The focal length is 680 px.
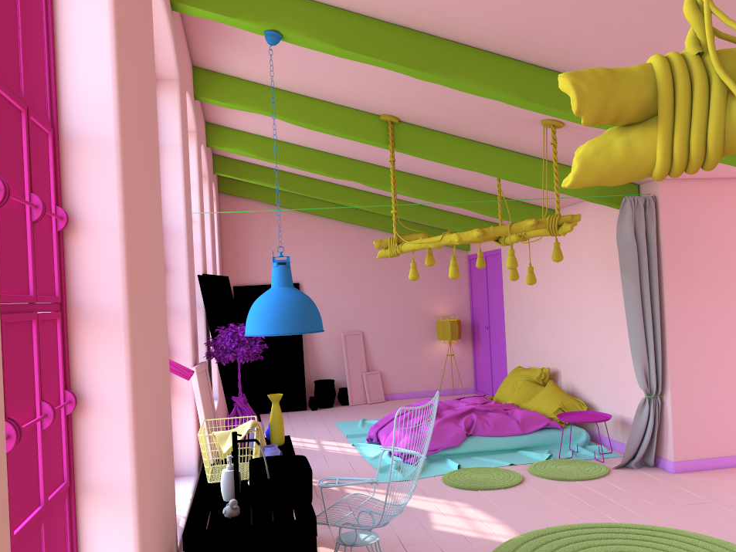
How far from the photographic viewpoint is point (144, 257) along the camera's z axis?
8.93ft

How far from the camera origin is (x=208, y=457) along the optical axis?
4525mm

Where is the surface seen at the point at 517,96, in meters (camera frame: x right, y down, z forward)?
(1.04, -1.25, 4.79)

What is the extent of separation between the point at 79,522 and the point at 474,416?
6306mm

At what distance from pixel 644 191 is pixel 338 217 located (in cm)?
615

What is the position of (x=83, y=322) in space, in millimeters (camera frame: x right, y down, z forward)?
(-950, 155, 2286)

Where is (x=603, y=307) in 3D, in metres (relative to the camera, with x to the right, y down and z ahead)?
(2.75, 0.37, 7.98)

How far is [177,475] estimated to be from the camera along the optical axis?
4.81m

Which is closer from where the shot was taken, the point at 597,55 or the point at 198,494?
the point at 198,494

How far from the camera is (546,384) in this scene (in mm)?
9219

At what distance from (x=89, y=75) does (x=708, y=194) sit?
6354mm

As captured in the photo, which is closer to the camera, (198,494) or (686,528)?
(198,494)

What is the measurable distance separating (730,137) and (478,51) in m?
3.99

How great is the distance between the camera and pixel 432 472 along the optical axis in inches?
284

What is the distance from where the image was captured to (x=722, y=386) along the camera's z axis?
6875 millimetres

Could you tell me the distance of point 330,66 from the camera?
5.68m

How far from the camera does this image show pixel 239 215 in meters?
12.0

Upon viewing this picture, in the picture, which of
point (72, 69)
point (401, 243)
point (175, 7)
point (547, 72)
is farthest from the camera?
point (401, 243)

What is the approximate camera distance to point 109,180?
7.61 feet

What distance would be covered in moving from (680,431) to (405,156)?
4.16 meters

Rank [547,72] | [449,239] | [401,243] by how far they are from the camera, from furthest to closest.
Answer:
1. [401,243]
2. [449,239]
3. [547,72]

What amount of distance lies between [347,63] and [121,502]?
4.14 meters
